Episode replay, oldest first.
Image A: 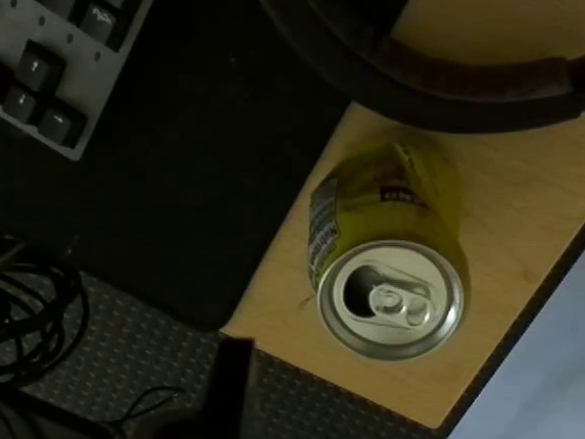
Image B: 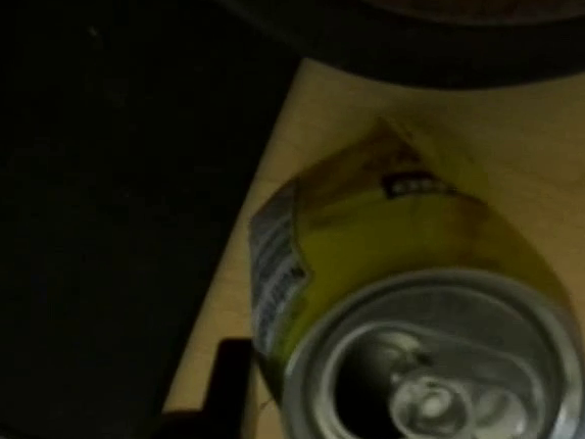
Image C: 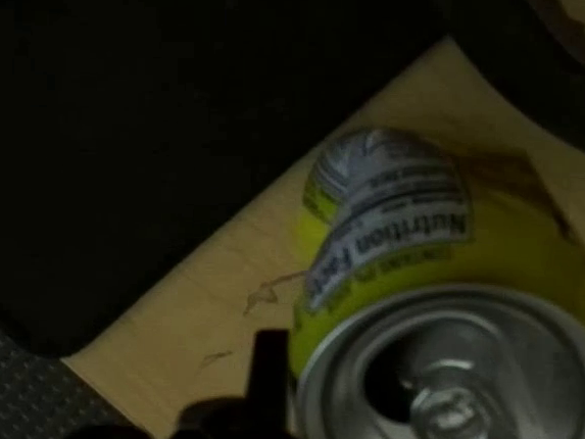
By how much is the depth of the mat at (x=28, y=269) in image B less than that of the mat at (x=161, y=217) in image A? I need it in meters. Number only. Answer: 0.154
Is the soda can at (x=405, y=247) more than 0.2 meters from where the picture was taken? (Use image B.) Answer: No.
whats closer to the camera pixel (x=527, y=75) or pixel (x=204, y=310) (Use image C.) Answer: pixel (x=527, y=75)
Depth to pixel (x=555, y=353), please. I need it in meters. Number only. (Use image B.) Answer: 0.128
